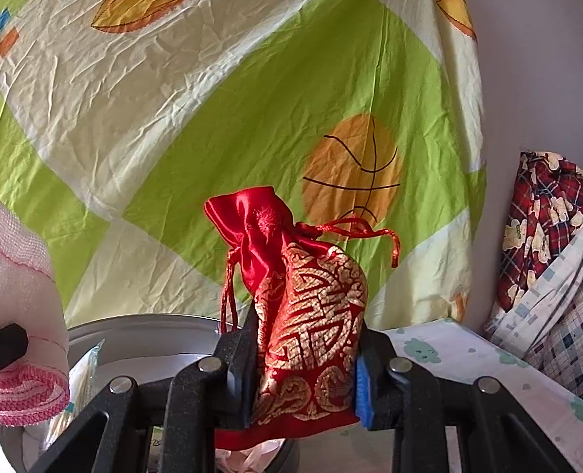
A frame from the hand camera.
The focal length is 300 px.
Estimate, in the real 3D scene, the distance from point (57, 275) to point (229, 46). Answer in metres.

Close to 0.366 metres.

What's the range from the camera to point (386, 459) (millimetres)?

The depth is 191 millimetres.

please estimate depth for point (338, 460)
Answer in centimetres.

Approximately 19.6 centimetres.

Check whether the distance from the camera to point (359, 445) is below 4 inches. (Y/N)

N

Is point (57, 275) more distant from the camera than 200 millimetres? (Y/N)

Y

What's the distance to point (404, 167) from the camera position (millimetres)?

About 381 millimetres.

